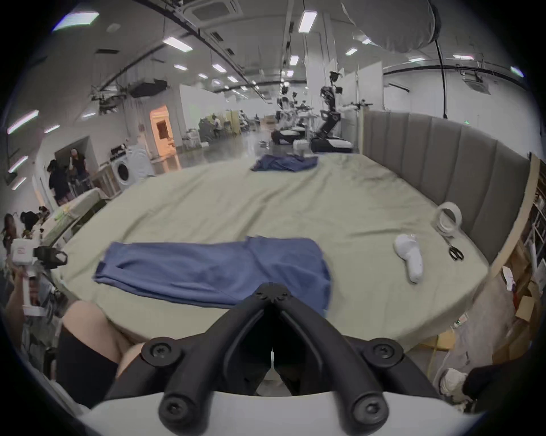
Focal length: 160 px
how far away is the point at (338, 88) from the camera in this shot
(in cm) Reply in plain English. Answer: Looking through the camera, the point at (338, 88) is about 175.0 centimetres away.
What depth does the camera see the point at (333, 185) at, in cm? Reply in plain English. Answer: The point at (333, 185) lies at roughly 62.3 centimetres from the camera.
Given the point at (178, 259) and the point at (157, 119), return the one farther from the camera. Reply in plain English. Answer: Of the point at (178, 259) and the point at (157, 119), the more distant from the viewpoint is the point at (157, 119).
